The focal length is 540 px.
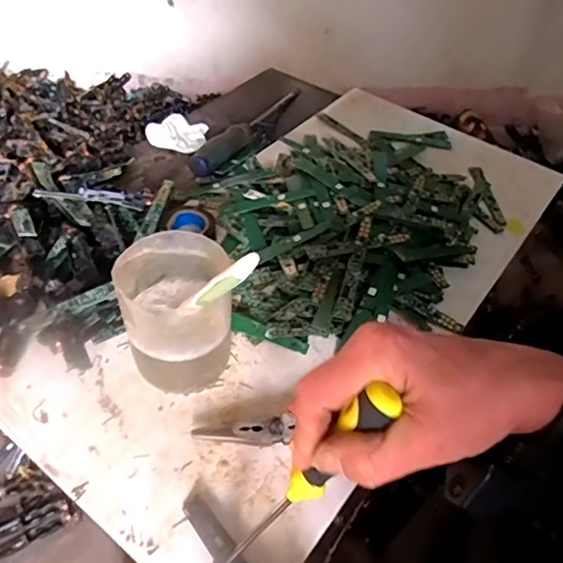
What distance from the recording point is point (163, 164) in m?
0.61

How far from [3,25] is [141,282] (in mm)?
1121

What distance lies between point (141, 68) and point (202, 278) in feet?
3.48

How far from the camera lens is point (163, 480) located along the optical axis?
36.1cm

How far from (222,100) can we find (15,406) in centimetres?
46.0

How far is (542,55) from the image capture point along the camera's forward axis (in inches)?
46.67

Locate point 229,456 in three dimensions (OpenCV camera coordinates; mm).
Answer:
(-36, 122, 377)

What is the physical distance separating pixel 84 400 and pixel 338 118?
0.45 m

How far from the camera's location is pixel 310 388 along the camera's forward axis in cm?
26.4

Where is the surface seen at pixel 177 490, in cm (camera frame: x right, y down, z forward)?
(-6.8, 13.7, 35.6)

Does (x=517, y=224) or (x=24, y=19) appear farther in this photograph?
(x=24, y=19)

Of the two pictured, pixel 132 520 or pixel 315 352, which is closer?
pixel 132 520

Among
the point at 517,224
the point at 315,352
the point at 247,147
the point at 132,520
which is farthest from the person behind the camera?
the point at 247,147

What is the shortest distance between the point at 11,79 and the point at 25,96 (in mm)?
65

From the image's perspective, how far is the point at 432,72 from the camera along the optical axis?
1.32 m

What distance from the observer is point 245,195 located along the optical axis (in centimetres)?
55.4

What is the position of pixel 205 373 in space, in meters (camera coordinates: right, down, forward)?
(-0.056, 0.067, 0.397)

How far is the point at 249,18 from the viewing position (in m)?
1.21

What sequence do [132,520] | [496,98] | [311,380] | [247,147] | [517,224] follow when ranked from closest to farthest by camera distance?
[311,380]
[132,520]
[517,224]
[247,147]
[496,98]

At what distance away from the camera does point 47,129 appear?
1.22m

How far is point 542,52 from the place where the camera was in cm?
117.9

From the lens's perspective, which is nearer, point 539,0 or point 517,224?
point 517,224

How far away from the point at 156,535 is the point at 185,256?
0.601ft
